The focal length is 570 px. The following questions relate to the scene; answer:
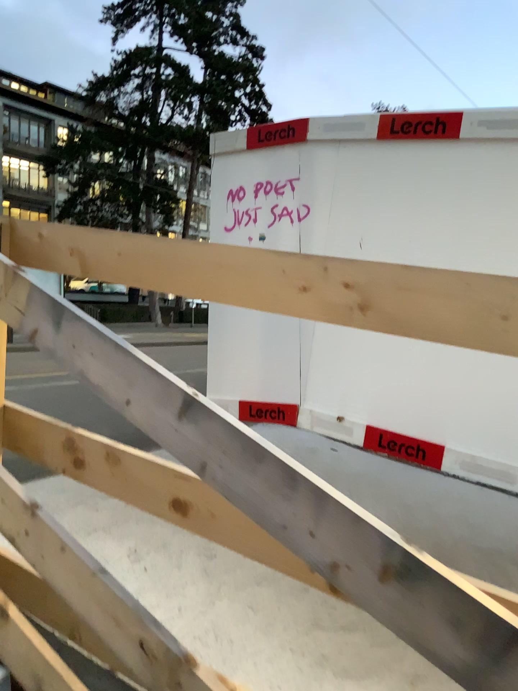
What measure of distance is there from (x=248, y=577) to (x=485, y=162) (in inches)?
102

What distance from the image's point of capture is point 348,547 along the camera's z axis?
35.0 inches

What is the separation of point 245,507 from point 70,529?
1.27 metres

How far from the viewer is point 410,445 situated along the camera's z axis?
352 cm

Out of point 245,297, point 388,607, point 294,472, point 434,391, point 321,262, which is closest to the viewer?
point 388,607

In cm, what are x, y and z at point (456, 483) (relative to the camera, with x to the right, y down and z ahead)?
(116, 85, 334)

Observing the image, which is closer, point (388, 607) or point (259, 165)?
point (388, 607)

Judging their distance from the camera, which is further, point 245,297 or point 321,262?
point 245,297

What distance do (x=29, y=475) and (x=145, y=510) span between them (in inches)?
42.9

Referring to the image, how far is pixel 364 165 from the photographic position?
3668mm

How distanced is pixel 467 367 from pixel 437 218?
0.90 meters

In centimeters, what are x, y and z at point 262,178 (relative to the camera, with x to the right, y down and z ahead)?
(3, -113, 407)

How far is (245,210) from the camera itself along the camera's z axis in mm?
4180

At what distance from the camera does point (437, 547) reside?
2.33m

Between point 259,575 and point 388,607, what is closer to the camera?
point 388,607

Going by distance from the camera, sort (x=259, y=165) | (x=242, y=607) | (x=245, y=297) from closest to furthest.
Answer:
(x=245, y=297) → (x=242, y=607) → (x=259, y=165)

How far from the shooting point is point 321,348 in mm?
3930

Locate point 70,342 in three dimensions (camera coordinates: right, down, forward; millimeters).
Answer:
(-392, 10, 1198)

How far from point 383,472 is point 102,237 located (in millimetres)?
2424

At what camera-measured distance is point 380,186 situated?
143 inches

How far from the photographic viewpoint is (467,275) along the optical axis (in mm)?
937

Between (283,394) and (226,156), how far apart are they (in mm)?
1788

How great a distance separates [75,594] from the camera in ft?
4.05
